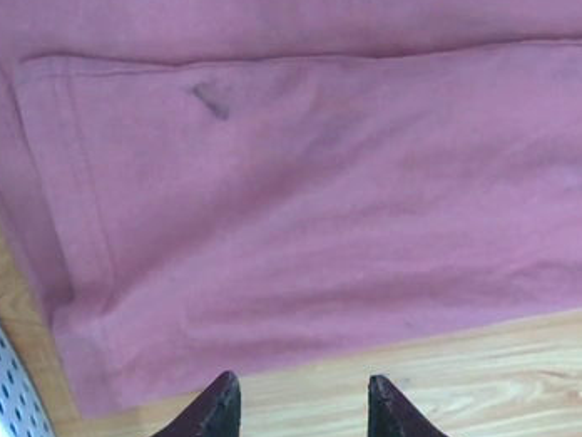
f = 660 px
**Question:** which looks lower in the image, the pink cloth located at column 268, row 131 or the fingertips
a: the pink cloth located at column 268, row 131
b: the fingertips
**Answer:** b

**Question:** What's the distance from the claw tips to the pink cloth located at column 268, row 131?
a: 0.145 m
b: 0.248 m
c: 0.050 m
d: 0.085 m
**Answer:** a

